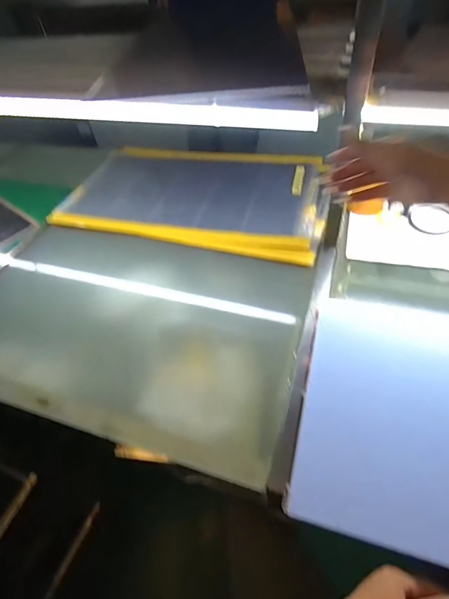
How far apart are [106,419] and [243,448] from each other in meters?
0.22

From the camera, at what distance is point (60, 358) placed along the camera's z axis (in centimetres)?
65.7

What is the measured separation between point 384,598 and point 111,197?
0.94 meters

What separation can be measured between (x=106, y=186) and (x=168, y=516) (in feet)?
3.64

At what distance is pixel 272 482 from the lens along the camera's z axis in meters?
0.47

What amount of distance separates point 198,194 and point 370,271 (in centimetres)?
46.8

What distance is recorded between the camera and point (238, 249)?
2.501 feet

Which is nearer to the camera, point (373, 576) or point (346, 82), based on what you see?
point (373, 576)

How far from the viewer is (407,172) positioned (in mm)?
382

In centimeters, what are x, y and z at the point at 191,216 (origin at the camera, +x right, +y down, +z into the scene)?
(-8.1, -20.8, 87.0)

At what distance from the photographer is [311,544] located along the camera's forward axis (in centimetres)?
53.3

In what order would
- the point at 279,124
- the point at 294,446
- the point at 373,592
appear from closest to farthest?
the point at 373,592, the point at 294,446, the point at 279,124

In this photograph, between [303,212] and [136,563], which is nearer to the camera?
[303,212]

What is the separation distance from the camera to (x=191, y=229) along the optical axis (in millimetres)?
792

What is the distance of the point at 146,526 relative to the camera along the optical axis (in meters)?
1.17

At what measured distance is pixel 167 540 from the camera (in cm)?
118.8

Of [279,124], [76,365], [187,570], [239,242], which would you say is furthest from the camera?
[187,570]

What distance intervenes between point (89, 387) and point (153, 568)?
0.88 m

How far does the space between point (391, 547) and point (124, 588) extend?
39.10 inches

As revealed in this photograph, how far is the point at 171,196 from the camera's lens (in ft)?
3.01

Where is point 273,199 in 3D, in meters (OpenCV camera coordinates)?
(0.121, -0.249, 0.870)

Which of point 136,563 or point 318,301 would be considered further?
point 136,563

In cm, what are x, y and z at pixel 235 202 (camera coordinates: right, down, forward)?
(2.8, -24.3, 87.2)
